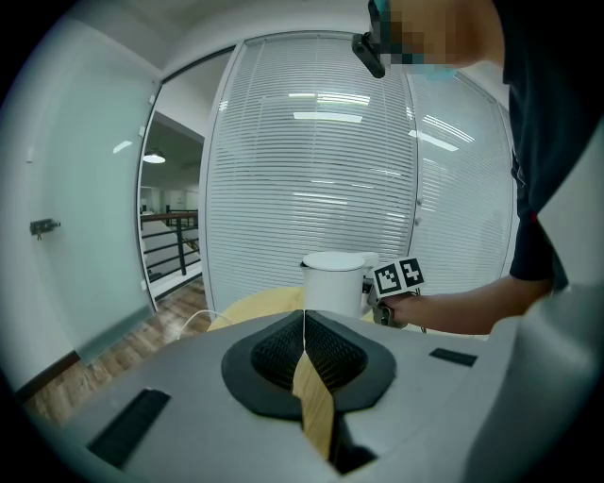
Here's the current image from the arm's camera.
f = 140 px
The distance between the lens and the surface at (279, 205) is 26.9in.
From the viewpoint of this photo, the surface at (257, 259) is 29.3in away.
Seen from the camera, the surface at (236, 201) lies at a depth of 27.4in.
